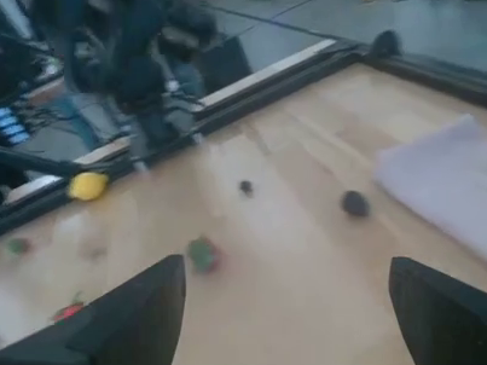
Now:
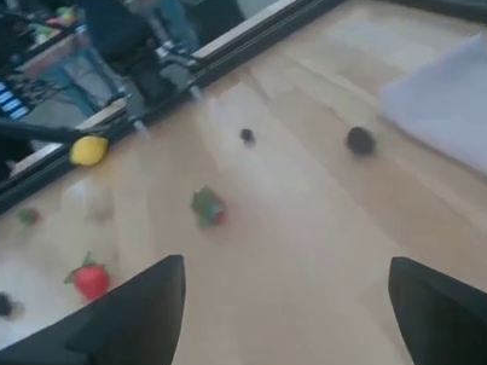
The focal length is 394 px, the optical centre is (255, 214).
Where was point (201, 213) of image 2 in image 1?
[195, 259]
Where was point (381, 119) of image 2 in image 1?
[374, 183]
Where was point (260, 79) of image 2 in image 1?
[261, 132]
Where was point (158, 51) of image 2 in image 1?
[165, 95]
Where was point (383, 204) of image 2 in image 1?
[374, 268]
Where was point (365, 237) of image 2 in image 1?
[355, 299]
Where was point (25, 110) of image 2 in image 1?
[26, 136]
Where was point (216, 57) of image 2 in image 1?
[221, 107]
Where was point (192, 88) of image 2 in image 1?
[195, 135]
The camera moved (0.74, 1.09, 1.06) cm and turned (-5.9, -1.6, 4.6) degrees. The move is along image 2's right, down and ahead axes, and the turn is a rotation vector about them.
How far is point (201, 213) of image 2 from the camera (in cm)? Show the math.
In image 1: (195, 259)
Lens distortion: small
With the camera's turn undone = (195, 259) rotated by (5.9, 1.6, -4.6) degrees = (209, 222)
Parallax in y = 222 - 213 = 9 px, too small to triangulate
Estimated depth ~ 39.4 cm
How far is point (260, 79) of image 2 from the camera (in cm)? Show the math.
In image 1: (261, 132)
Lens distortion: small
With the camera's turn undone = (261, 132) rotated by (5.9, 1.6, -4.6) degrees = (264, 88)
Parallax in y = 88 - 79 = 9 px, too small to triangulate
Estimated depth ~ 59.6 cm
